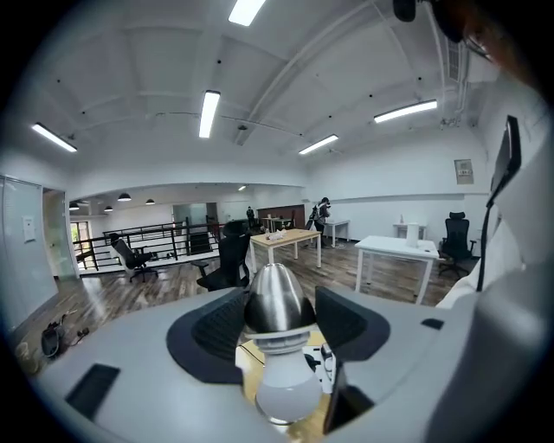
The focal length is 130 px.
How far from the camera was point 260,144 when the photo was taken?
151.01 inches

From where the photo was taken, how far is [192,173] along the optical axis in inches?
120.08

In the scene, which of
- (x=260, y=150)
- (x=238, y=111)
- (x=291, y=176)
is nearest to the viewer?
(x=238, y=111)

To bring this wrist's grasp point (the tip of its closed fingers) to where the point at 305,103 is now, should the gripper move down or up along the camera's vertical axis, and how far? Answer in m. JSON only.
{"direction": "up", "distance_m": 2.586}

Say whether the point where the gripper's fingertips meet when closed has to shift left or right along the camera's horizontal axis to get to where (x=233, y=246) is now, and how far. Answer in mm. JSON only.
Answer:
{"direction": "left", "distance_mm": 470}

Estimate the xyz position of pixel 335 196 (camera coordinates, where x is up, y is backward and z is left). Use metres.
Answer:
(0.891, -4.376, -1.982)

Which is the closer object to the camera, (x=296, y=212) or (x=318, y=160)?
(x=318, y=160)

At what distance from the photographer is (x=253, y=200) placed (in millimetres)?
6136

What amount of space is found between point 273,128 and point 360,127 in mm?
2372

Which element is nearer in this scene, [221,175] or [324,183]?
[221,175]

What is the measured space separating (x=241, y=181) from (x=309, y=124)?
2491 millimetres

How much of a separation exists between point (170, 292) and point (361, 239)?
16.549ft

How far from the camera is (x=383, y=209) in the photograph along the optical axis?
320.3cm

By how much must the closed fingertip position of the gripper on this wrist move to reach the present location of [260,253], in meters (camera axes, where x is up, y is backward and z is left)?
(-0.840, -3.563, 0.531)

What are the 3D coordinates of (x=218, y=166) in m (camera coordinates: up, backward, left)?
(1.598, -3.406, 1.743)

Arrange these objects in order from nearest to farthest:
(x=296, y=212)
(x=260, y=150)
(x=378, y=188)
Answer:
(x=378, y=188), (x=260, y=150), (x=296, y=212)

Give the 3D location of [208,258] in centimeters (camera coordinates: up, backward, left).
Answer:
(-101.9, -334.1, 199.0)

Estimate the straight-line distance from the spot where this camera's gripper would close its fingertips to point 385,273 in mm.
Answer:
2783

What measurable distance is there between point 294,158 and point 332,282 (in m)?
4.490

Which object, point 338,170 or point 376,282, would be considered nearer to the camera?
point 376,282

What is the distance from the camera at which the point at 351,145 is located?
3600 mm

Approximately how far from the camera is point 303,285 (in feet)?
6.543

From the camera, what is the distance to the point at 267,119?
107.40 inches

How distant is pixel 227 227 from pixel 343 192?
4072mm

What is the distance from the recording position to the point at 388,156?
2779mm

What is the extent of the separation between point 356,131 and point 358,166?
1088 millimetres

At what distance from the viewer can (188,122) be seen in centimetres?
232.5
